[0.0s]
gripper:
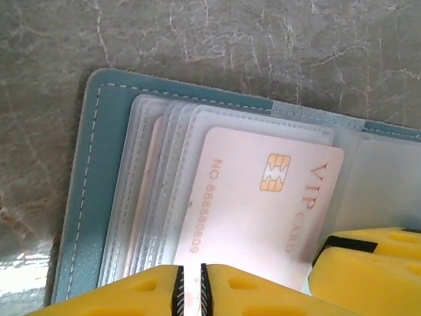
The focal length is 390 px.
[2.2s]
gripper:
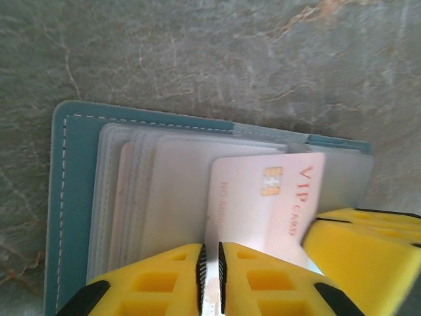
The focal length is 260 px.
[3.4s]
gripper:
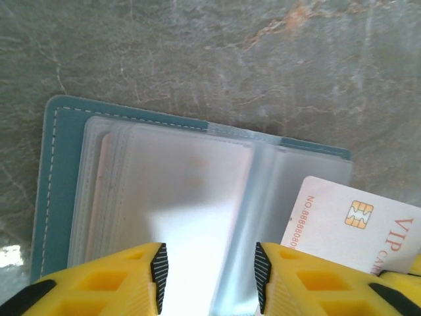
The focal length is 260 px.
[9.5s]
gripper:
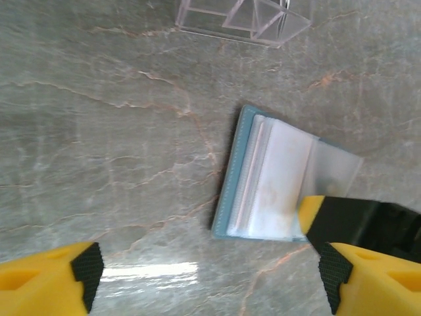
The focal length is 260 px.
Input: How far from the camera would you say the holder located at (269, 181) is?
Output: approx. 20.9 cm
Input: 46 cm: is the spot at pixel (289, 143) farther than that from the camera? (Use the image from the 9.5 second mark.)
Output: nope
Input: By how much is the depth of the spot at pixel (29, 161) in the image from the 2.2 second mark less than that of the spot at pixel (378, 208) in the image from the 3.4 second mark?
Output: 4.5 cm
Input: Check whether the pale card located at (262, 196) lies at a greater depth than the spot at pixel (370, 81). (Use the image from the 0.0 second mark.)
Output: nope
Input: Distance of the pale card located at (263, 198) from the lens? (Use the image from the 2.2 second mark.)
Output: approx. 9.9 cm
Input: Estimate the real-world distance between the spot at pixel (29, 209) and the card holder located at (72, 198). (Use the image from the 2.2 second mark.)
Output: approx. 1.3 cm
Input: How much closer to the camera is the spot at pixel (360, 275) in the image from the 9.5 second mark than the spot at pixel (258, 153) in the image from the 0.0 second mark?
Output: 4.2 cm
